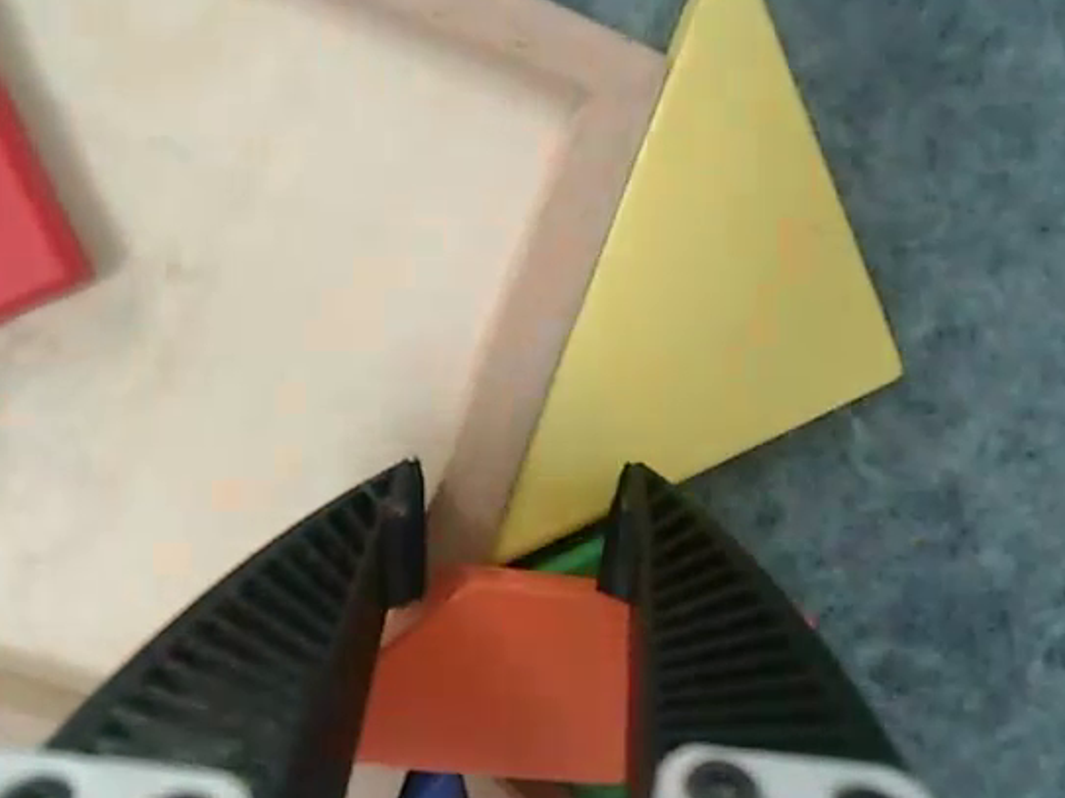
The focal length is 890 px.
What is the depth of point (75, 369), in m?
0.13
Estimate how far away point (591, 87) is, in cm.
13.0
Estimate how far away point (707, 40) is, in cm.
13.1
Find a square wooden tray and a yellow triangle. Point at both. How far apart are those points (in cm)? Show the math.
Square wooden tray: at (338, 153), depth ≈ 12.9 cm
Yellow triangle: at (730, 326), depth ≈ 13.4 cm
Offset across the image ≈ 6.3 cm
Depth offset = 13.4 - 12.9 = 0.5 cm
Straight-line distance = √(offset across the image² + depth offset²) = √(6.3² + 0.5²) = 6.3 cm
